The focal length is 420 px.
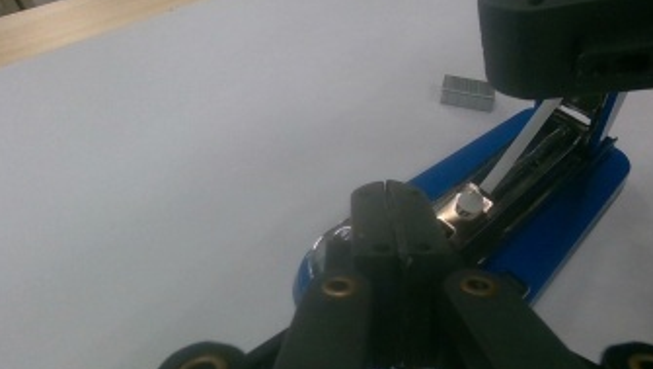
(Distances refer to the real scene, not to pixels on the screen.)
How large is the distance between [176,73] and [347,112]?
87 mm

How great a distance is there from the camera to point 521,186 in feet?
0.417

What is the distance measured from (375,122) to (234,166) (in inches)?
2.53

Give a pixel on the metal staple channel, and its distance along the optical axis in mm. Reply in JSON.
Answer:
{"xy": [540, 151], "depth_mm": 136}

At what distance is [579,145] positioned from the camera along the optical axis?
0.143 meters

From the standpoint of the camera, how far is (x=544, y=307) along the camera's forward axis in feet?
0.429

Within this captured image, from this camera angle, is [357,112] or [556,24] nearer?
[556,24]

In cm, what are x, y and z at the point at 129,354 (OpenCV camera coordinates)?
(-5.6, 4.9, 12.2)

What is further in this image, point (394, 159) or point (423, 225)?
point (394, 159)

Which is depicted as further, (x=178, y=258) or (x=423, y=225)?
(x=178, y=258)

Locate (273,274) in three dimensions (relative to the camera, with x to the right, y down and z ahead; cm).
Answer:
(-1.7, 2.9, 13.8)

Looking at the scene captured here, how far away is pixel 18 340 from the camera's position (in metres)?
0.124

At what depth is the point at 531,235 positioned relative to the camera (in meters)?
0.134

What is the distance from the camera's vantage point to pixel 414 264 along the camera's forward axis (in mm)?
77

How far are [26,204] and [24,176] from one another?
1.5cm

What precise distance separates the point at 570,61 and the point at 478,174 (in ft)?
0.153

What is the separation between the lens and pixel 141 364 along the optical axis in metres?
0.120

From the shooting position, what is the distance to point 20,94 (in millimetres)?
197
